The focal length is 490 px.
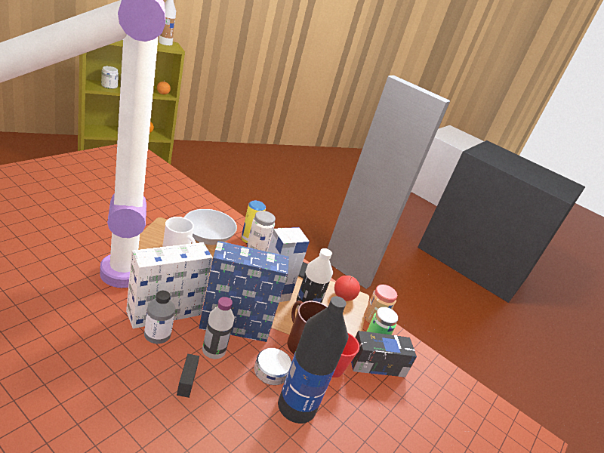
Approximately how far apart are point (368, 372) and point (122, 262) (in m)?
0.666

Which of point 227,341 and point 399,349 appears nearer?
point 227,341

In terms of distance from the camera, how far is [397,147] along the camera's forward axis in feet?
8.026

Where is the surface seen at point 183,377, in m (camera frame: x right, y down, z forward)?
(-0.244, 0.312, 1.017)

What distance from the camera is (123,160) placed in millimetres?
1073

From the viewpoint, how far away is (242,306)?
1.153 m

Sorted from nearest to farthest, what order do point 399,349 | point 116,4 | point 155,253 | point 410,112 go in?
1. point 116,4
2. point 155,253
3. point 399,349
4. point 410,112

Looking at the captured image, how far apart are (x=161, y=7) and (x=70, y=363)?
2.403 ft

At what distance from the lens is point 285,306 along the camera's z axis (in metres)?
1.343

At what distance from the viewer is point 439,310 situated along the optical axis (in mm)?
2836

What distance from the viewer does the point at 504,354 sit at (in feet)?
8.720

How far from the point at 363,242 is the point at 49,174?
1.658 meters

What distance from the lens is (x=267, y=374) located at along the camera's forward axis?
42.99 inches

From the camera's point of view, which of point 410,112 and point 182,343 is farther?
point 410,112

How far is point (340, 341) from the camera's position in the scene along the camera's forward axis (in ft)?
3.058

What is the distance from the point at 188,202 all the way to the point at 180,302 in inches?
21.71

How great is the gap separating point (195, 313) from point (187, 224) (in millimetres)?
299

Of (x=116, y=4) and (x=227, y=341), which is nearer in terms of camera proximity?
(x=116, y=4)

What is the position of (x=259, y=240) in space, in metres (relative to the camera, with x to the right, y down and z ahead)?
(-0.125, 0.041, 1.436)

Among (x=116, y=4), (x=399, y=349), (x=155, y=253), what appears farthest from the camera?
(x=399, y=349)

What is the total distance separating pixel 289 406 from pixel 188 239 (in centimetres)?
56.6

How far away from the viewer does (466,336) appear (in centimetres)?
270.4

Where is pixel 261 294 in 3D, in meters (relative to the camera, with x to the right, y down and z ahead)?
(-0.093, 0.157, 1.133)
